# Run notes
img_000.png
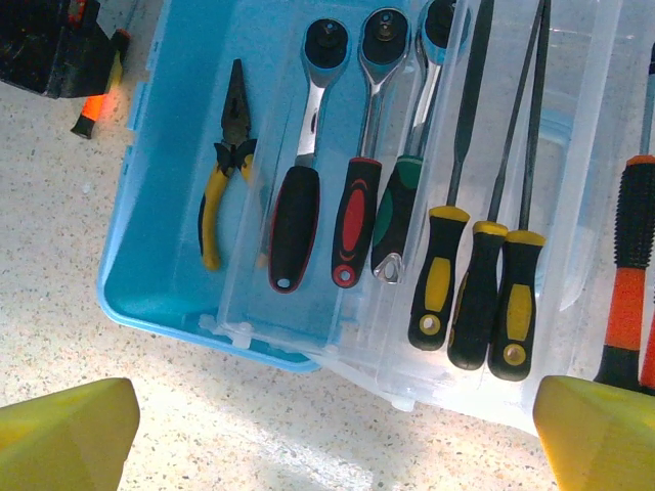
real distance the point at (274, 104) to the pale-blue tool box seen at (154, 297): 0.17 m
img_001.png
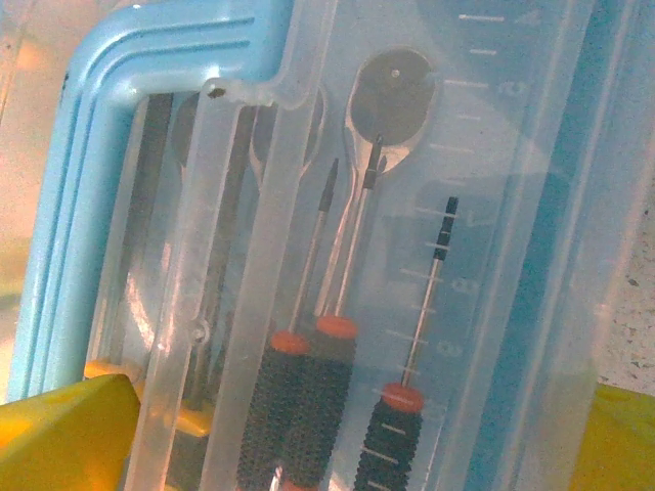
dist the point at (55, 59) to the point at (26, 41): 0.03 m
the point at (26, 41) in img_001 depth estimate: 0.25 m
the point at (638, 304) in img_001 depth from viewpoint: 0.15 m
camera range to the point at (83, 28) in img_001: 0.24 m
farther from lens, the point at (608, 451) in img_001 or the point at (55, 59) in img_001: the point at (55, 59) in img_001
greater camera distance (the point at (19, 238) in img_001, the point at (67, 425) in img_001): the point at (19, 238) in img_001
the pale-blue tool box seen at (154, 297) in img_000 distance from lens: 0.29 m
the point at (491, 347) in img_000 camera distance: 0.16 m
